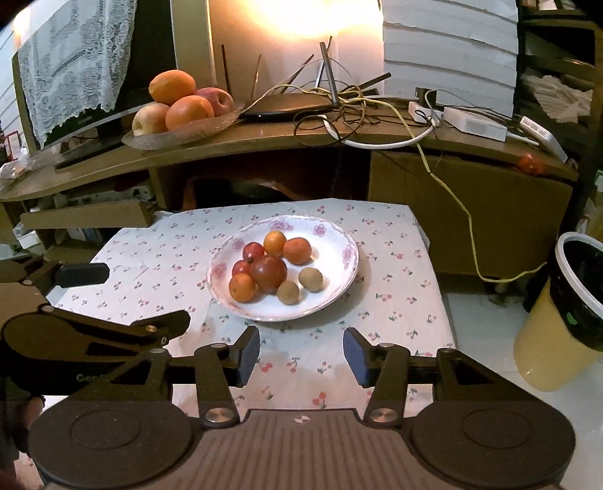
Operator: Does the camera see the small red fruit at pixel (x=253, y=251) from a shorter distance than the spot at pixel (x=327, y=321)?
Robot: No.
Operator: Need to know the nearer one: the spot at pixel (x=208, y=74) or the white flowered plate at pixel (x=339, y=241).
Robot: The white flowered plate at pixel (x=339, y=241).
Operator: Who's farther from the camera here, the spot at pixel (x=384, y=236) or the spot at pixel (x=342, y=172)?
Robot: The spot at pixel (x=342, y=172).
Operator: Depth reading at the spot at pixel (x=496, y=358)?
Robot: 49.6 cm.
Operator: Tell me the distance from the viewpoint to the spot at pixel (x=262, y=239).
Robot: 38.5 cm.
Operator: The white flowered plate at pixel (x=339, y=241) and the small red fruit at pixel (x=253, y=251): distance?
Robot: 10.8 cm.
